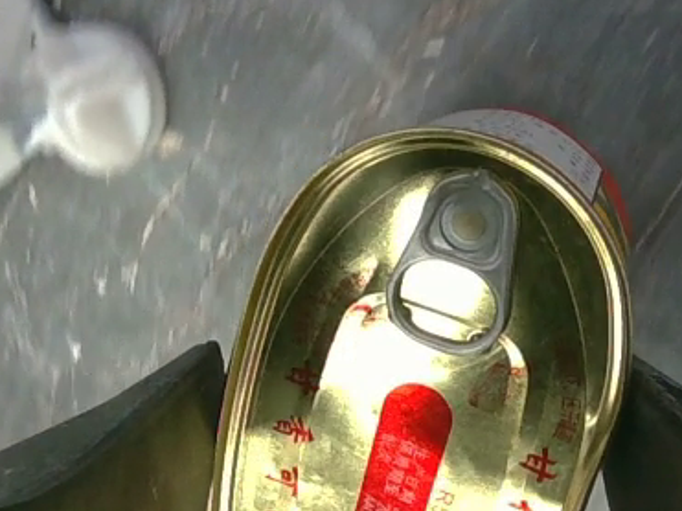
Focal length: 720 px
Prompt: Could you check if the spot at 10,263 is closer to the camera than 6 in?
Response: No

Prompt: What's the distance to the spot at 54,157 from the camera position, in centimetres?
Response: 21.0 cm

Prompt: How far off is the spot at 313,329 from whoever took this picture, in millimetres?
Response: 136 mm

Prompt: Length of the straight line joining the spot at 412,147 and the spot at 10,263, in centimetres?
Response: 15.6 cm

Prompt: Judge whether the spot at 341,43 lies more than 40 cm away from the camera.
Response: No

